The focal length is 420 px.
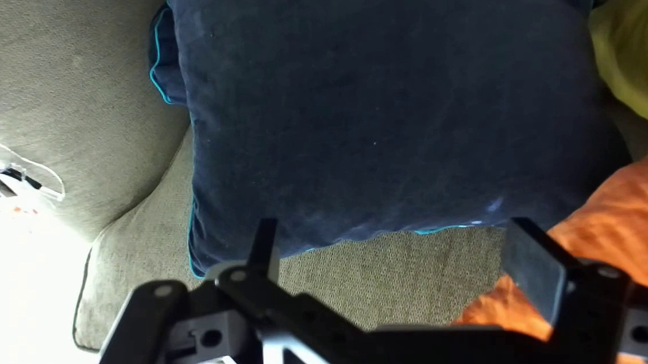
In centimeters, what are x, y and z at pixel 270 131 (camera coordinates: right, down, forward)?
(-4.5, -4.2, 35.1)

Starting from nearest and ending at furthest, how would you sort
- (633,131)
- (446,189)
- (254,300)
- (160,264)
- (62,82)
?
(254,300) < (446,189) < (633,131) < (62,82) < (160,264)

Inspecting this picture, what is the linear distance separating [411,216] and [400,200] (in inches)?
0.79

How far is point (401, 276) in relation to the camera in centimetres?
50.5

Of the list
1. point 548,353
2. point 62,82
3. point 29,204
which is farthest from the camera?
point 29,204

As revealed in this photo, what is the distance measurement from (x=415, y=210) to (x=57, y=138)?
0.50 meters

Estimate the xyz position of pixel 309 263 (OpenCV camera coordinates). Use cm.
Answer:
(-1.9, 10.3, 53.3)

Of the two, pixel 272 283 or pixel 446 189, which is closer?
pixel 272 283

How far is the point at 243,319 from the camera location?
0.10 meters

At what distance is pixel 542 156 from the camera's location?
0.32 m

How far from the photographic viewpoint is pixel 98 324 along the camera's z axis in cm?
65.9

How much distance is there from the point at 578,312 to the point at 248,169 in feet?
0.98

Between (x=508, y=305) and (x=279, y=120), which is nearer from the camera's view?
(x=508, y=305)

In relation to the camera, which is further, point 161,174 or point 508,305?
point 161,174

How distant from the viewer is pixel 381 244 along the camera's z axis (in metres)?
0.52

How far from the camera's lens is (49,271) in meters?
0.81

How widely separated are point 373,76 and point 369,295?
285 millimetres

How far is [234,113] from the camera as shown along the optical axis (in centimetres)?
36.3

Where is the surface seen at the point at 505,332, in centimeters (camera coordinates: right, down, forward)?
(4.1, 3.4, 9.7)

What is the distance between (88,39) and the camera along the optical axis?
0.54 meters

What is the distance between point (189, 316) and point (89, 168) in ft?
2.00

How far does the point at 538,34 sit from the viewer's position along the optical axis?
309 mm

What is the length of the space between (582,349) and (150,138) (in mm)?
666
